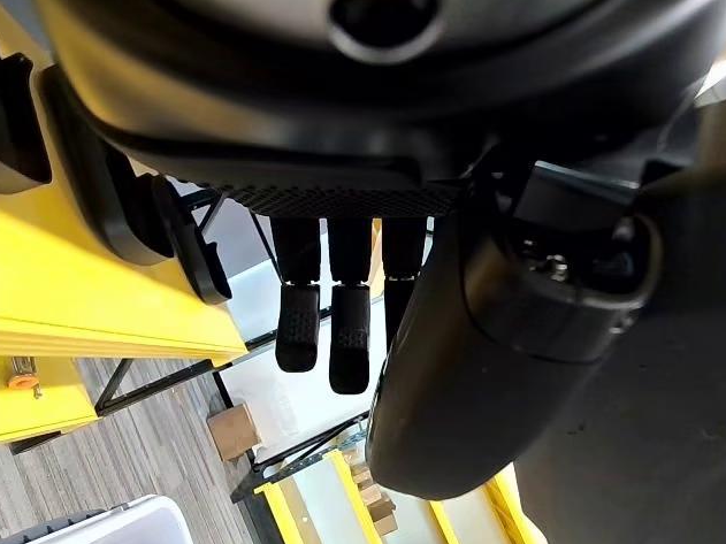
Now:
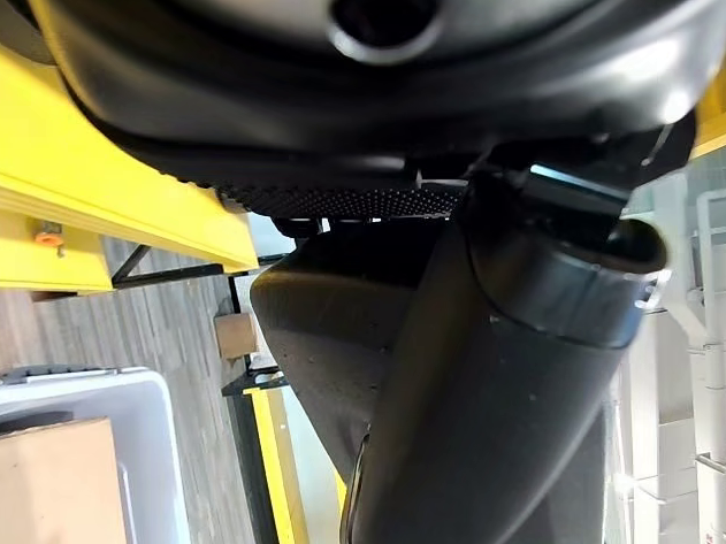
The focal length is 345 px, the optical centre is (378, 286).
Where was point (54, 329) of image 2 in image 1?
[40, 479]
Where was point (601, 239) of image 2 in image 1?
on the gripper
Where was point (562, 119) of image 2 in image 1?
on the gripper
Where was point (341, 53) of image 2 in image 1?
on the gripper
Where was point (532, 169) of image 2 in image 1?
on the gripper
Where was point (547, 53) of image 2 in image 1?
on the gripper
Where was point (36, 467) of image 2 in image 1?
out of view
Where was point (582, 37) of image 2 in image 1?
on the gripper
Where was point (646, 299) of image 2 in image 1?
on the gripper
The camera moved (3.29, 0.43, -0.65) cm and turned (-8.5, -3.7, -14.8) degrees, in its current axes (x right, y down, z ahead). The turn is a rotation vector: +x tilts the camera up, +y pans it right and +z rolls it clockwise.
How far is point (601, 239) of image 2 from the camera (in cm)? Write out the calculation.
Same point in image 1: it moves with the camera, so can't triangulate
Estimated depth ≈ 5.7 cm
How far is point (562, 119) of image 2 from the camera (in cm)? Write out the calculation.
Same point in image 1: it moves with the camera, so can't triangulate
Estimated depth ≈ 4.8 cm
